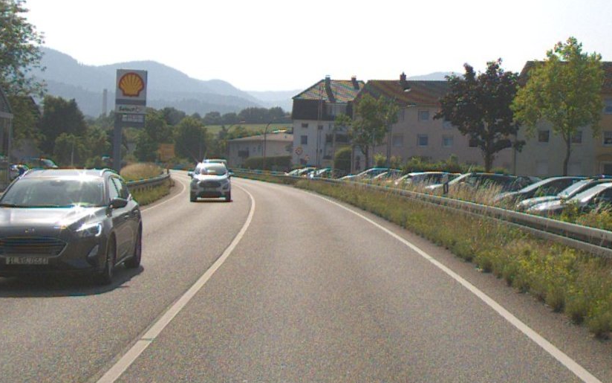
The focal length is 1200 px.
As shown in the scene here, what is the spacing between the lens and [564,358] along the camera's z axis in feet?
32.5

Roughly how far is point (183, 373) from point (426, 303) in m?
5.31

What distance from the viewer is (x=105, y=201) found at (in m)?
18.6

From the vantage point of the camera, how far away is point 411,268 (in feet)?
61.9

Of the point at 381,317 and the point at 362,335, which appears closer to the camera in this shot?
the point at 362,335

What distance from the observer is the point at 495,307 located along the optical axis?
13.5m

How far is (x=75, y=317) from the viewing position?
12807 mm

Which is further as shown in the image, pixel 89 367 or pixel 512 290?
pixel 512 290

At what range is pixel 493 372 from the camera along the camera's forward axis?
9.22 meters

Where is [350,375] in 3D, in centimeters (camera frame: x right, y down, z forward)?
(34, 132, 906)

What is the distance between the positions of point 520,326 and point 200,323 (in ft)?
10.6

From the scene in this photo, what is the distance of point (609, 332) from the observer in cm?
1099

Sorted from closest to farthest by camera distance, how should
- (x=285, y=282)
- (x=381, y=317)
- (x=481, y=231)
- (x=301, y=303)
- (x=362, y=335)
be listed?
(x=362, y=335)
(x=381, y=317)
(x=301, y=303)
(x=285, y=282)
(x=481, y=231)

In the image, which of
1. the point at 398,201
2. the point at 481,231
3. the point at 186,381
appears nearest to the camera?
the point at 186,381

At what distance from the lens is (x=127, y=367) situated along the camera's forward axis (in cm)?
954

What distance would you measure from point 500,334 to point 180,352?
3.09 meters

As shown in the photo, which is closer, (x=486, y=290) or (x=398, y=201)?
(x=486, y=290)

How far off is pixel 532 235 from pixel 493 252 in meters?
0.77

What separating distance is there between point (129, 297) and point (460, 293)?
412 cm

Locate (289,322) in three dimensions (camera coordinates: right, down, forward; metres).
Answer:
(-0.17, 1.27, 12.29)

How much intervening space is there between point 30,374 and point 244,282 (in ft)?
23.9

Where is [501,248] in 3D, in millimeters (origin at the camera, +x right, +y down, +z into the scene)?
(3072, 849, 18732)

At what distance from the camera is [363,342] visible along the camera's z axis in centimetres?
1094
